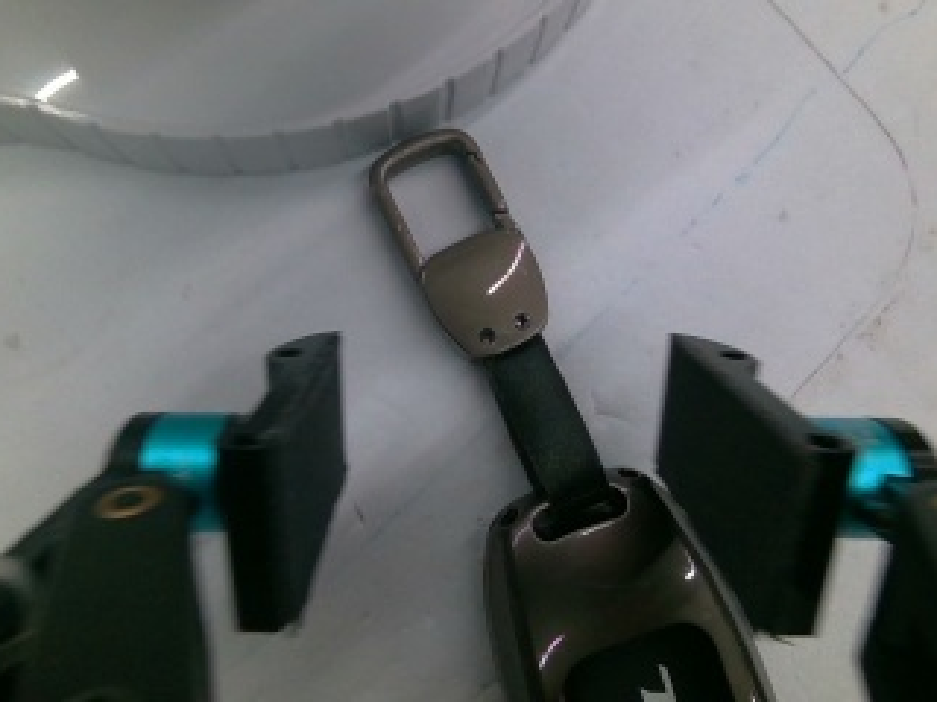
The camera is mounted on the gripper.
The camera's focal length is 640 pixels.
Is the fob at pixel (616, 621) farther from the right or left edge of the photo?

left

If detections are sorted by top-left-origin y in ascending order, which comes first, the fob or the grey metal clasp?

the grey metal clasp

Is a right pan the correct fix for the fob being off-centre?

yes

